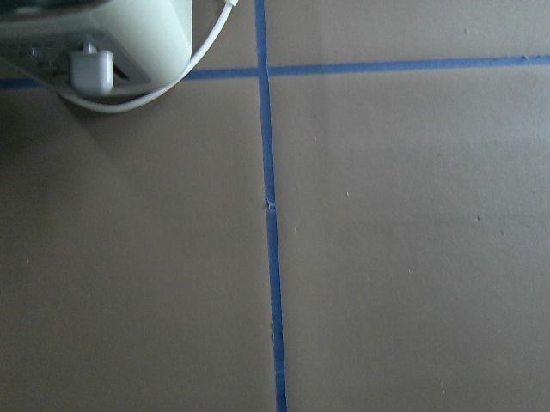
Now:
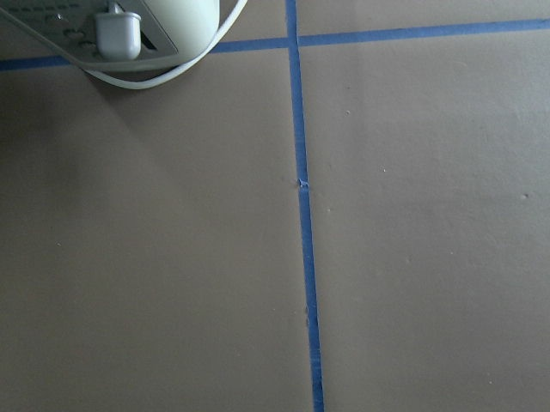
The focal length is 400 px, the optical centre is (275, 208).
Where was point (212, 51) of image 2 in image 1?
[185, 79]
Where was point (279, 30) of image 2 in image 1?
[250, 60]
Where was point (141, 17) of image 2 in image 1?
[114, 55]
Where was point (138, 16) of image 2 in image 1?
[111, 55]
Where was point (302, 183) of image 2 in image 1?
[270, 204]
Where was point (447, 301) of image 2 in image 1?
[405, 318]
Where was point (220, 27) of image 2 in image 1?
[192, 58]
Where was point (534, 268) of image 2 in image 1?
[485, 286]
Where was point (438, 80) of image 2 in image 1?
[398, 110]
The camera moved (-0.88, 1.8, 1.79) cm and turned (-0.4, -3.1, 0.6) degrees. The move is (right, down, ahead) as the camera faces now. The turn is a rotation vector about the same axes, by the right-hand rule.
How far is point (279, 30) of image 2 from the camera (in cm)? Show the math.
Same point in image 1: (250, 60)
Lens distortion: small
Without the rotation = (250, 60) rotated by (0.4, 3.1, -0.6) degrees = (270, 57)
Parallax in y = 57 - 30 = 27 px
Pixels from centre = 57 - 208 = -151 px
Depth = (focal length * move down - pixels from centre * move ahead) / parallax = (400 * 1.8 - (-151) * 1.79) / 27 = (720 - (-270.29)) / 27 = 990.29 / 27 = 36.7 cm
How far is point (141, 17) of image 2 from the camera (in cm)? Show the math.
Same point in image 1: (114, 55)
Lens distortion: small
Without the rotation = (114, 55) rotated by (0.4, 3.1, -0.6) degrees = (137, 56)
Parallax in y = 56 - 17 = 39 px
Pixels from centre = 56 - 208 = -152 px
Depth = (focal length * move down - pixels from centre * move ahead) / parallax = (400 * 1.8 - (-152) * 1.79) / 39 = (720 - (-272.08)) / 39 = 992.08 / 39 = 25.4 cm
